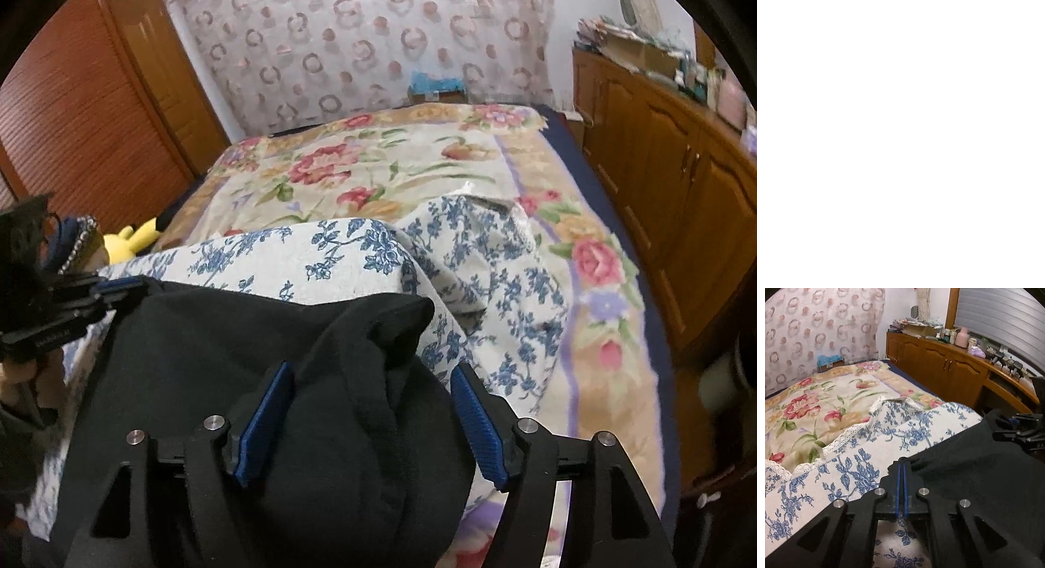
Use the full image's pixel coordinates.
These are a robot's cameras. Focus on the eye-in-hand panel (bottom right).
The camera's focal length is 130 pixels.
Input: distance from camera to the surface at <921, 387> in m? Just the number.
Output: 0.837
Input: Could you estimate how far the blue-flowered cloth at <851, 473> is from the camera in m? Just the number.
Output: 0.133
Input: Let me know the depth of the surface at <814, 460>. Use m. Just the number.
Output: 0.393
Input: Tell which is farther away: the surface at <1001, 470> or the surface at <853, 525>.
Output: surface at <1001, 470>
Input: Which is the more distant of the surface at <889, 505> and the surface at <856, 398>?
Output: surface at <856, 398>
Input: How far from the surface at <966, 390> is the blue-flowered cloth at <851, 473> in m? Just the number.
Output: 1.171
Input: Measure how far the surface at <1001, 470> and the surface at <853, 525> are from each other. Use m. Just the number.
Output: 0.165
